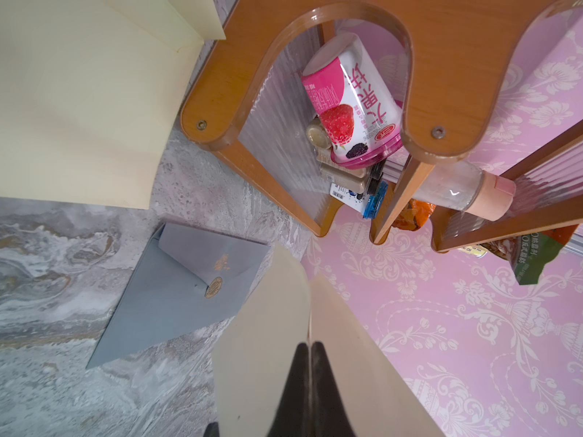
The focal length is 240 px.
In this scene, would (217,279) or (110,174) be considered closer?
(110,174)

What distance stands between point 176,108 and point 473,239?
41.9 cm

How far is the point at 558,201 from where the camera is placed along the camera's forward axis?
0.208 metres

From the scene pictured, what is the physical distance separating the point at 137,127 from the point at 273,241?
0.943ft

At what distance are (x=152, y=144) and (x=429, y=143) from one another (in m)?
0.163

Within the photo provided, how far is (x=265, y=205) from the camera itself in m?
0.341

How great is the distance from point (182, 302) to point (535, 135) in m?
0.529

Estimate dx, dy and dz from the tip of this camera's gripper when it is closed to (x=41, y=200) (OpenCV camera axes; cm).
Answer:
(-12.5, -5.7, 2.9)

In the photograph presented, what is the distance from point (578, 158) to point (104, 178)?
1.234 feet

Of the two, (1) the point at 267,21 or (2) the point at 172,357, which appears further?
(2) the point at 172,357

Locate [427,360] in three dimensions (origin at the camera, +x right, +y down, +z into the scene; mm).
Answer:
(340, 330, 587)

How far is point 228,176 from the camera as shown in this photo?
24.3 cm

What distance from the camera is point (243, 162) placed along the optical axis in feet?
0.699

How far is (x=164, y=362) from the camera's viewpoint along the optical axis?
0.875 ft

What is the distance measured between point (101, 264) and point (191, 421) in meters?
0.352

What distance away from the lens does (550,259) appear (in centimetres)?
24.1

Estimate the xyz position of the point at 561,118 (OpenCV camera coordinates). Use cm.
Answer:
(36.8, -12.8, 30.2)

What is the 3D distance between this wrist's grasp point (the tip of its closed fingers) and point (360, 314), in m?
0.611

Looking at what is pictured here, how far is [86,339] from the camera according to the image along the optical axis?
6.90 inches

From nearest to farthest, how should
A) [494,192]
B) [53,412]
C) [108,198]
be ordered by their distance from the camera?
[108,198], [53,412], [494,192]

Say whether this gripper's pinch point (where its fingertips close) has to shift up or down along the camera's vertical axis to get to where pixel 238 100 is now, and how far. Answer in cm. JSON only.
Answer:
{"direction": "up", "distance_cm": 11.9}

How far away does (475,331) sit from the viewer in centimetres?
57.0

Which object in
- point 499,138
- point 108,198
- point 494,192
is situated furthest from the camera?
point 499,138

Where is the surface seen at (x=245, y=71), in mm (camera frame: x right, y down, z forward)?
(-29, -89, 161)

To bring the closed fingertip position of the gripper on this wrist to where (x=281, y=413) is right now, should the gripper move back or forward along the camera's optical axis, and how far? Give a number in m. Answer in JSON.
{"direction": "back", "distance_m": 0.032}

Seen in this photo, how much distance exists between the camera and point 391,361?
0.609m

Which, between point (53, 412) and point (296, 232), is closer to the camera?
point (53, 412)
